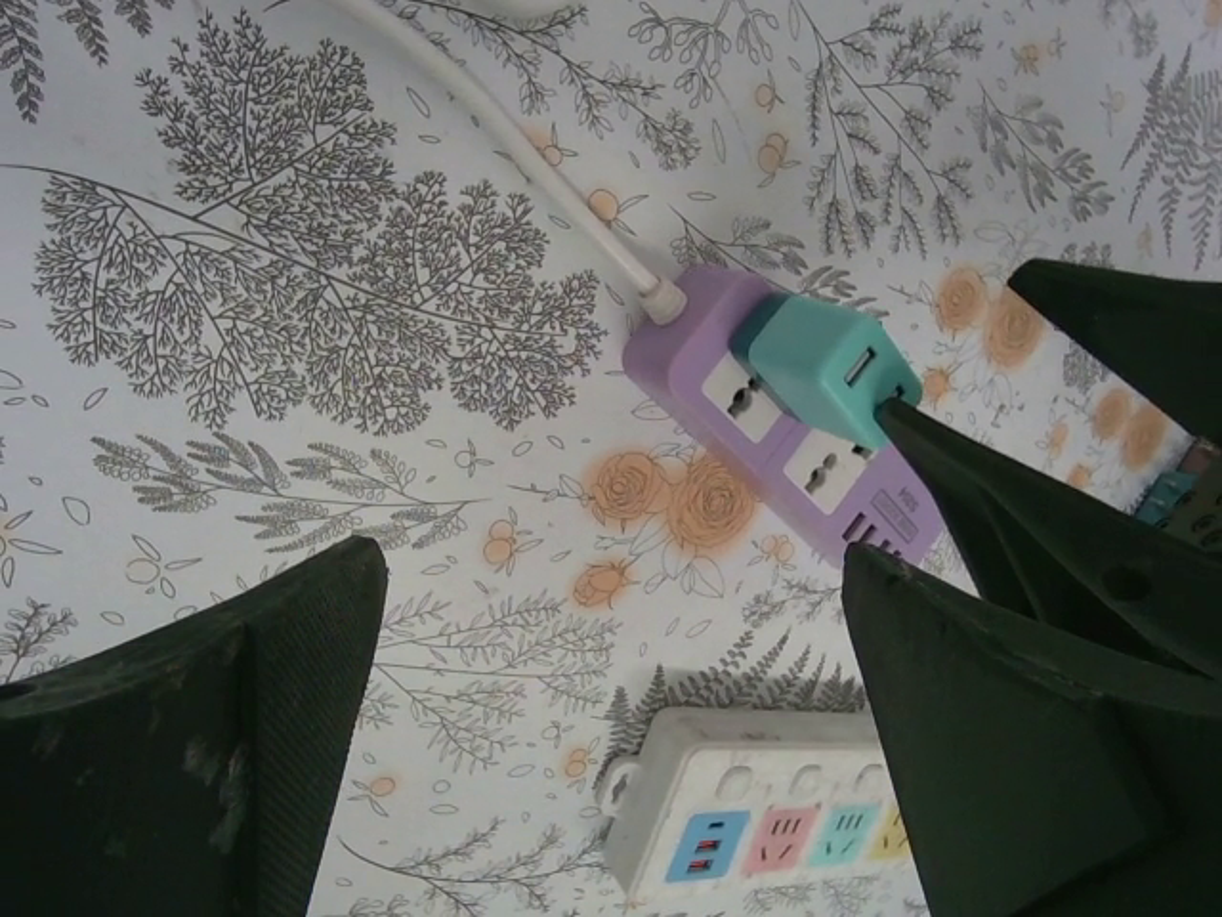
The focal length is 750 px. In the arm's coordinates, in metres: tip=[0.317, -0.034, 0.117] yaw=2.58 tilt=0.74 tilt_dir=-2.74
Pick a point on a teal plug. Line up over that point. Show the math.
Teal plug: at (825, 358)
Spot straight below the gripper: (459, 434)
Error right in the picture ≈ 0.083 m
Error up in the picture ≈ 0.029 m
Picture right, in the arm's axes = (cos(yaw), sin(yaw)) = (cos(2.58), sin(2.58)) = (-0.846, 0.533)
Picture up, in the arm's axes = (-sin(yaw), cos(yaw)) = (-0.533, -0.846)
Move = error right × picture right + error up × picture up = 0.083 × (-0.846, 0.533) + 0.029 × (-0.533, -0.846) = (-0.086, 0.020) m
Goal = tip + move = (0.317, -0.034) + (-0.086, 0.020) = (0.231, -0.014) m
Length of the move = √((-0.086)² + 0.020²) = 0.088 m
Lined up to begin with (within 0.02 m)? 0.088 ≥ 0.02, so no
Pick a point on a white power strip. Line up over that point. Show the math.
White power strip: at (736, 797)
Spot straight below the gripper: (459, 434)
Error right in the picture ≈ 0.099 m
Error up in the picture ≈ -0.162 m
Picture right, in the arm's axes = (cos(yaw), sin(yaw)) = (cos(2.58), sin(2.58)) = (-0.846, 0.533)
Picture up, in the arm's axes = (-sin(yaw), cos(yaw)) = (-0.533, -0.846)
Move = error right × picture right + error up × picture up = 0.099 × (-0.846, 0.533) + (-0.162) × (-0.533, -0.846) = (0.003, 0.190) m
Goal = tip + move = (0.317, -0.034) + (0.003, 0.190) = (0.320, 0.156) m
Length of the move = √(0.003² + 0.190²) = 0.190 m
Lined up to begin with (within 0.02 m)? 0.190 ≥ 0.02, so no
